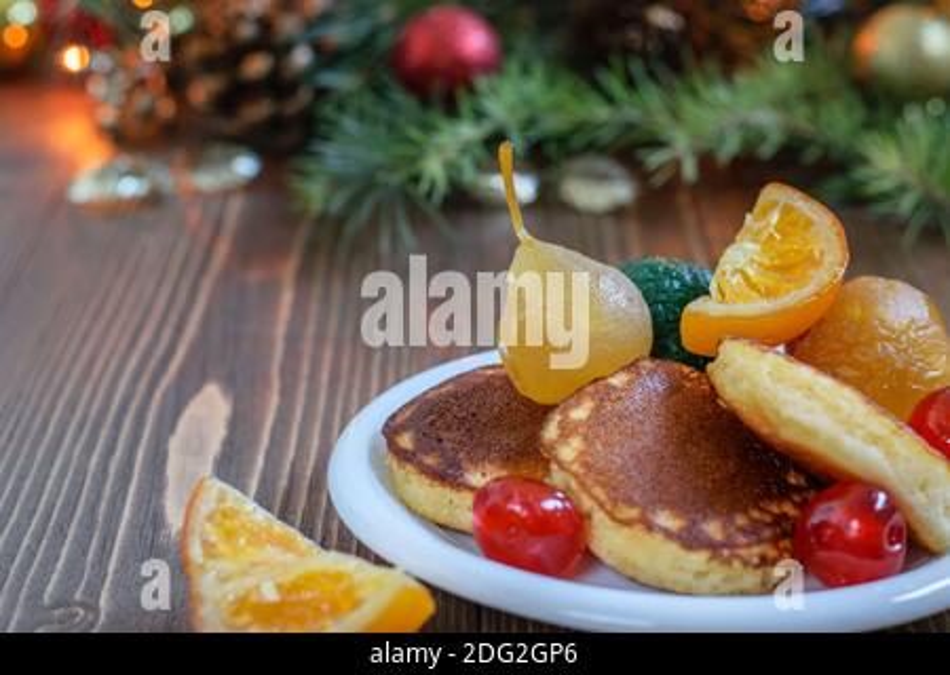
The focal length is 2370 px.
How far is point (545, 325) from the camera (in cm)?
59.0
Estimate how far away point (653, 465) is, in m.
0.562
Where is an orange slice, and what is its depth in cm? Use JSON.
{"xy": [283, 576], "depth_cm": 54.5}
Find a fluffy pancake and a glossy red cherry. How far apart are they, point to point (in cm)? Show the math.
Fluffy pancake: pixel (674, 481), depth ≈ 55.7 cm
Glossy red cherry: pixel (528, 526), depth ≈ 54.4 cm
Offset across the image ≈ 3.6 cm
Depth offset = 55.7 − 54.4 = 1.3 cm
Distance = √(offset across the image² + depth offset²) = √(3.6² + 1.3²) = 3.8 cm
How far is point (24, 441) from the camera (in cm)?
69.4
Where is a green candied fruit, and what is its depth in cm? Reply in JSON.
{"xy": [670, 300], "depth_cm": 62.9}
